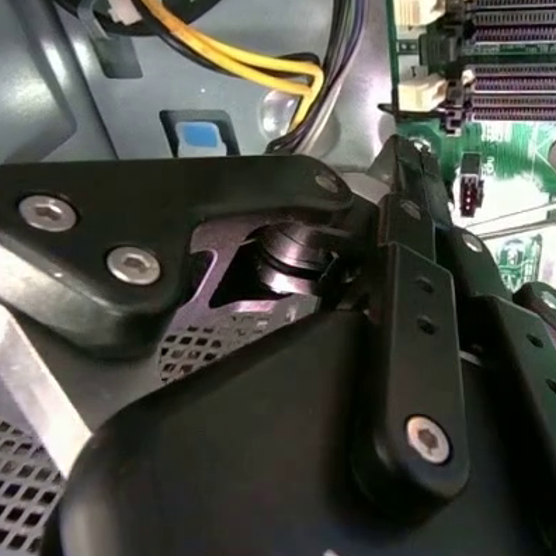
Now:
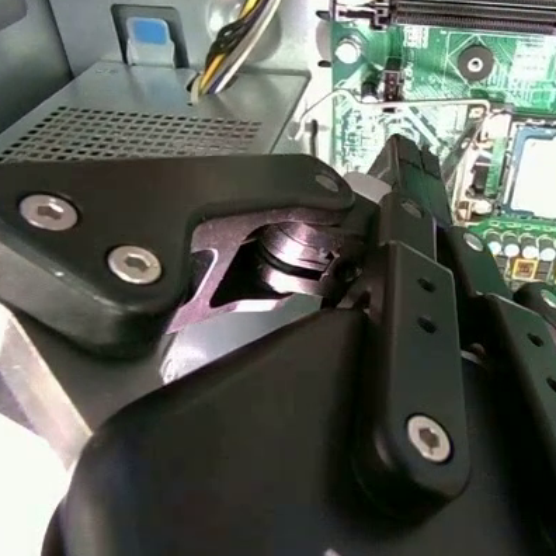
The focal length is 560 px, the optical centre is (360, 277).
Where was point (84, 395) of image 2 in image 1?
on the gripper
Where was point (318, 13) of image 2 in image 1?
[379, 106]
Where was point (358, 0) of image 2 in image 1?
[426, 104]
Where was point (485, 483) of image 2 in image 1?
on the gripper
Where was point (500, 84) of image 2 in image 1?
out of view
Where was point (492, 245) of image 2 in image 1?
out of view
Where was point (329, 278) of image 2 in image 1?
moved
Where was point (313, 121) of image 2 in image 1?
hidden
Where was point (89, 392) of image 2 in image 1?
on the gripper
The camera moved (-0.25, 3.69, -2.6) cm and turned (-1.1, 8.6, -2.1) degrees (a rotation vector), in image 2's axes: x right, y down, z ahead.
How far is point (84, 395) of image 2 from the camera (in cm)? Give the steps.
Same point in image 1: it moves with the camera, so can't triangulate
Depth ~ 6.8 cm
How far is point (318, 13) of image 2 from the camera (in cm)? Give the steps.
Same point in image 1: (379, 106)
Lens distortion: small
Corrected for the turn = (379, 106) rotated by (1.1, -8.6, 2.1) degrees = (301, 92)
Parallax in y = 92 - 13 = 79 px
Pixels from centre = 92 - 277 = -185 px
Depth = (focal length * move down - pixels from centre * move ahead) / parallax = (560 * 3.69 - (-185) * (-2.6)) / 79 = (2066.4 - 481) / 79 = 1585.4 / 79 = 20.1 cm
